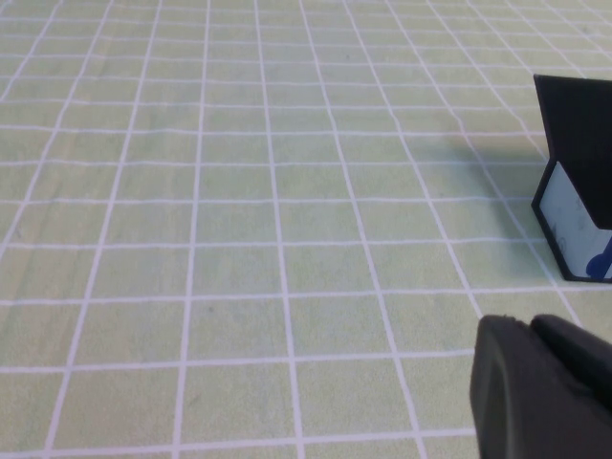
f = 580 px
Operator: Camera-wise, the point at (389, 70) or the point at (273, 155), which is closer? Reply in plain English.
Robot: The point at (273, 155) is the nearer one.
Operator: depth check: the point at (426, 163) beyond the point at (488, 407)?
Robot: Yes.
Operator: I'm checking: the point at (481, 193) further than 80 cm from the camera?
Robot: No.
